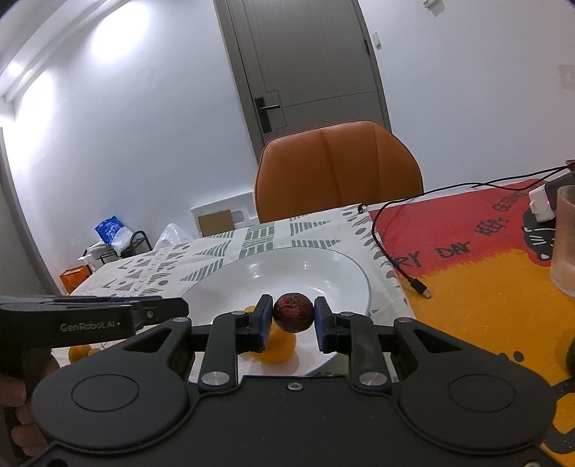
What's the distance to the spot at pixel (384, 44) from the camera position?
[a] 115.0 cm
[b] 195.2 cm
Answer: a
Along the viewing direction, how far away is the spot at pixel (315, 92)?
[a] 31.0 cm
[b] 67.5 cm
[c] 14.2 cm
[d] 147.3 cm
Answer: d
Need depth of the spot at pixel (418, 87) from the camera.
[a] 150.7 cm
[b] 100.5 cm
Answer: b
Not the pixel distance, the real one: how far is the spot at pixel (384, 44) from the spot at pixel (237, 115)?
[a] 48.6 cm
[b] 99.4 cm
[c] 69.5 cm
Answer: b
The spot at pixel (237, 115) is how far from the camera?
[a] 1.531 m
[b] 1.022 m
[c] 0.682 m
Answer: a
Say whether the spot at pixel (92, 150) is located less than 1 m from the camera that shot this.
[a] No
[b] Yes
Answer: a
